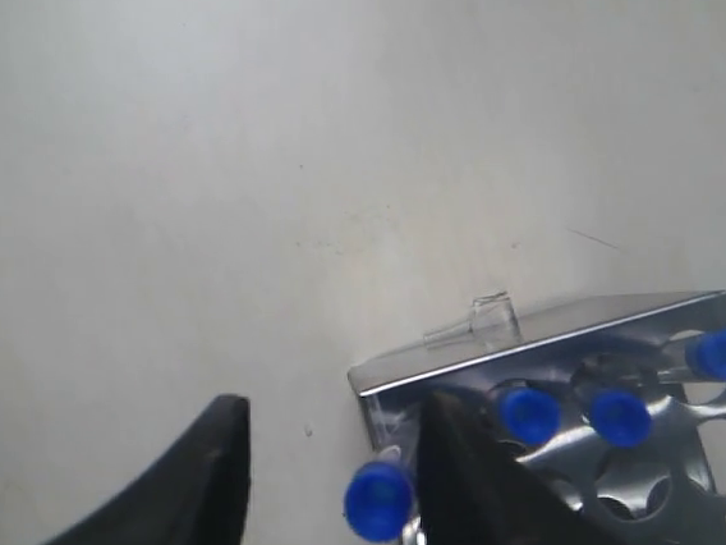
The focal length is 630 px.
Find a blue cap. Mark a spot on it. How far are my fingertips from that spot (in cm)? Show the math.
Where the fingertips would meet: pixel (336, 439), depth ≈ 12.0 cm
Blue cap: pixel (617, 416), depth ≈ 14.7 cm
Forward = object depth - fingertip depth = 14.7 - 12.0 = 2.7 cm
Right of the fingertips ≈ 6.5 cm
Down from the fingertips ≈ 0.2 cm
Total distance = sqrt(forward^2 + right^2 + down^2) = sqrt(2.7^2 + 6.5^2 + 0.2^2) = 7.0 cm
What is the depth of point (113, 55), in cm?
27.1
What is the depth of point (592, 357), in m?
0.18
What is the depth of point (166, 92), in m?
0.27
